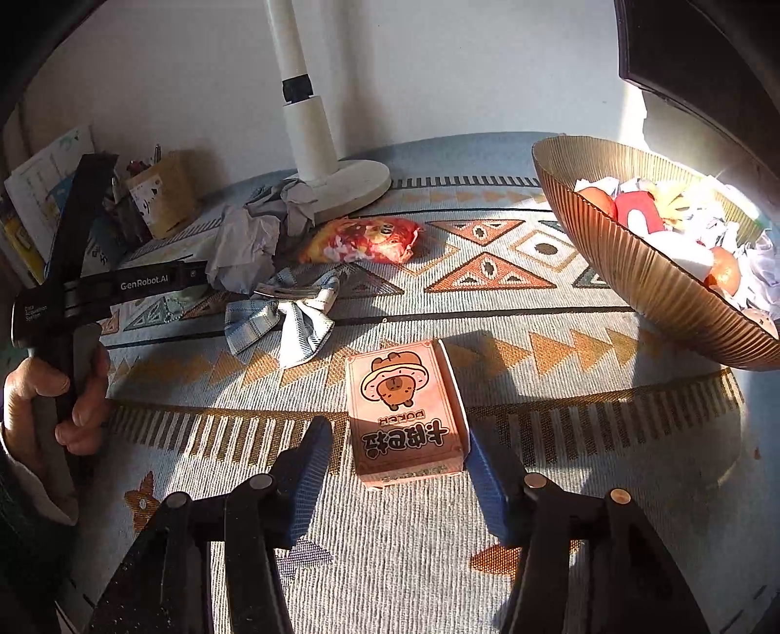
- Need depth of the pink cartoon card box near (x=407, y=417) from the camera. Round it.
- 0.11 meters
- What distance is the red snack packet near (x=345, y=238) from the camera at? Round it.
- 0.20 meters
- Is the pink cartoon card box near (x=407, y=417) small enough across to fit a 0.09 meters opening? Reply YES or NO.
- YES
